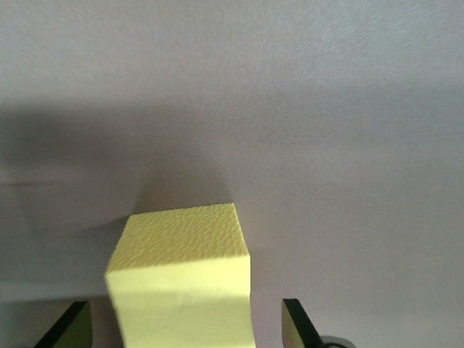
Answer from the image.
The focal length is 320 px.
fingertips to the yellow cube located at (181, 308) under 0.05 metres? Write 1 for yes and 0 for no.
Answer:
1
